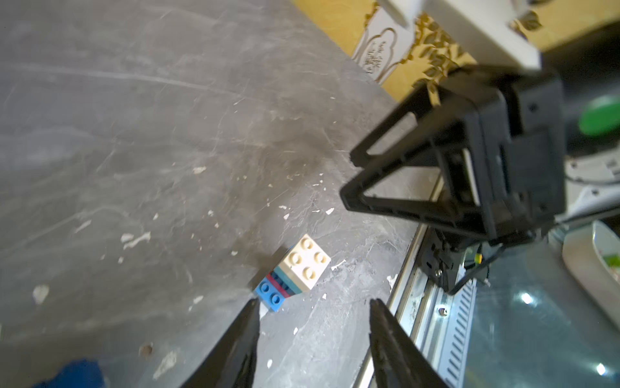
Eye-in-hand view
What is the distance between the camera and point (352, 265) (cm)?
30.4

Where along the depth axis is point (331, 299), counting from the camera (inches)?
10.7

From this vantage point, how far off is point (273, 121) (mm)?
370

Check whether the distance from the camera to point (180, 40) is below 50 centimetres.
Yes

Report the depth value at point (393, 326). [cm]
7.5

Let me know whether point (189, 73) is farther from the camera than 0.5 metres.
No

